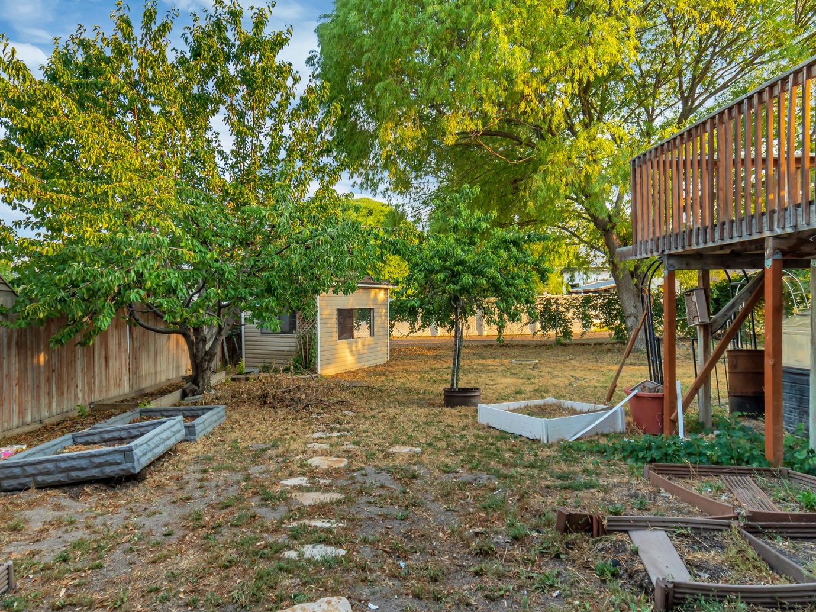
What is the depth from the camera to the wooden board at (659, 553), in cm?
295.9
